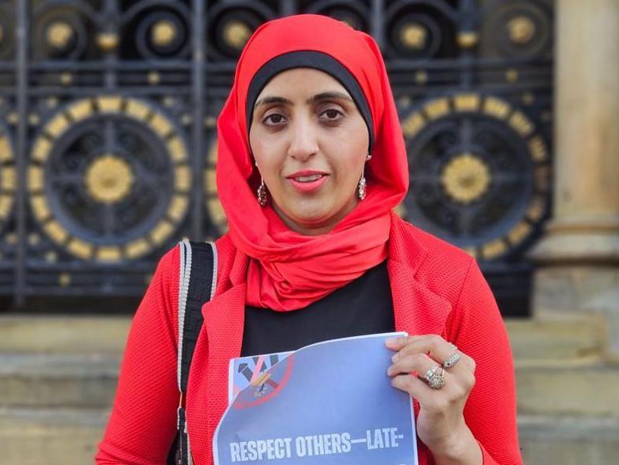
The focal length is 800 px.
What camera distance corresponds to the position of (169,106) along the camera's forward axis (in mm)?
4878

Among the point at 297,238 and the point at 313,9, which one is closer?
the point at 297,238

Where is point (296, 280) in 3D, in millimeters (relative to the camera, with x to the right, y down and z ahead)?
(-23, 82, 1374)

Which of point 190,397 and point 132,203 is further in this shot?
point 132,203

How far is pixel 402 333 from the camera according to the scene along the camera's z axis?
4.19 feet

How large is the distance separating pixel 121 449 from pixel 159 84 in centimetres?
379

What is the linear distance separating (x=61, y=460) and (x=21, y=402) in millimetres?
433

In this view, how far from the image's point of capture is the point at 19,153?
481 centimetres

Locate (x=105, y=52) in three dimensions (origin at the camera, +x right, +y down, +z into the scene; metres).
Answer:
(-1.27, -1.11, 4.94)

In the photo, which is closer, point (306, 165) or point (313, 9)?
point (306, 165)

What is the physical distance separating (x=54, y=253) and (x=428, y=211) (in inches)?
90.3

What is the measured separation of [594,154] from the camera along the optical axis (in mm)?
4209

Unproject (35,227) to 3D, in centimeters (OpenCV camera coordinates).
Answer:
(-168, -3, 489)

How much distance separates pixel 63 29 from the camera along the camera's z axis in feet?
16.2

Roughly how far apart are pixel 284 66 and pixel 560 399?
110 inches

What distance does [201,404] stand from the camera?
1361 millimetres

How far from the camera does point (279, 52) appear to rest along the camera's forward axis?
4.48 ft

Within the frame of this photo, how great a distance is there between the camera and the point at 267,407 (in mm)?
1269

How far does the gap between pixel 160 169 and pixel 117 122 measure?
15.7 inches

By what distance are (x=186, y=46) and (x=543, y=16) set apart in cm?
216

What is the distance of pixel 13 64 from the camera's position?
4.90m
